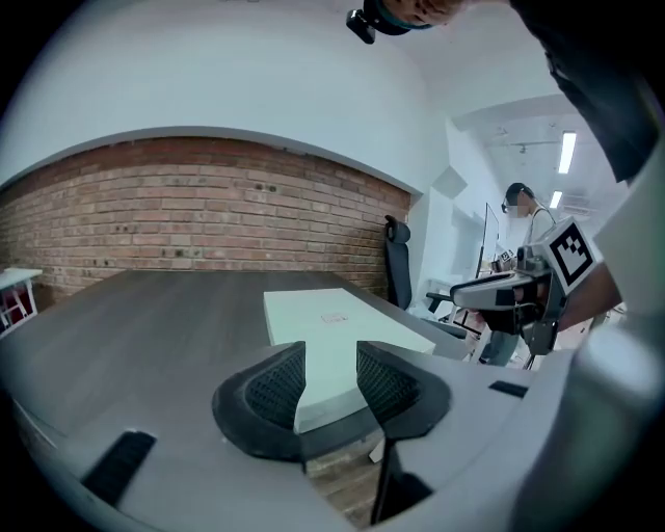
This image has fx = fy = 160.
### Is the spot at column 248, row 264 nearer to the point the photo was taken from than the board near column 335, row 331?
nope

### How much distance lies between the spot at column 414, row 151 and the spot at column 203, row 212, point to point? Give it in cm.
142.0

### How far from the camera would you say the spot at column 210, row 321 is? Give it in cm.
31.2

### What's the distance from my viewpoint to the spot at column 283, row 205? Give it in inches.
31.0

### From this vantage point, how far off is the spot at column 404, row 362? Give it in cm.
7.2

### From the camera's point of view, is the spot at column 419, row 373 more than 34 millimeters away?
yep

